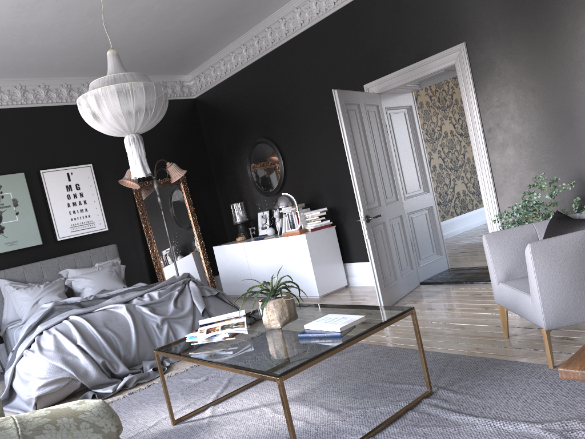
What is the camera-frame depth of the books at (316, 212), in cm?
700.4
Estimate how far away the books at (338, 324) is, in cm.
299.3
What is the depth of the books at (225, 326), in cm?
334.7
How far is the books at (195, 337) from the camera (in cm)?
339.7
